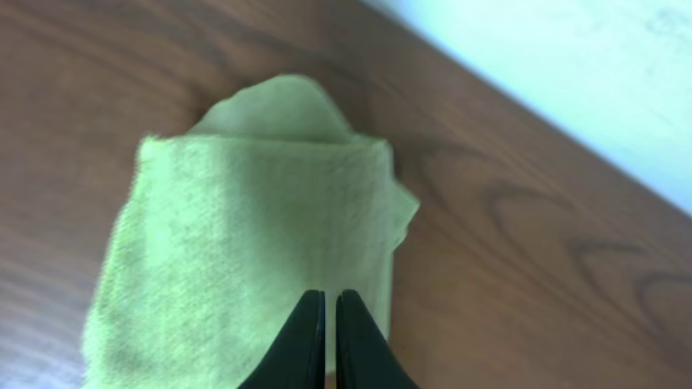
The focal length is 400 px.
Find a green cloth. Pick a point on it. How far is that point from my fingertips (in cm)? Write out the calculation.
Where the fingertips would meet: pixel (323, 310), depth ≈ 9.5 cm
Green cloth: pixel (269, 210), depth ≈ 20.5 cm
Ahead = object depth − fingertip depth = 20.5 − 9.5 = 11.0 cm
Right of the fingertips ≈ -2.9 cm
Down from the fingertips ≈ -1.3 cm
Straight-line distance = √(ahead² + right² + down²) = √(11.0² + (-2.9)² + (-1.3)²) = 11.4 cm
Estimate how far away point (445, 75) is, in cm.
35.9
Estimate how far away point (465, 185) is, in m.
0.350
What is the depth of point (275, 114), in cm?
21.6
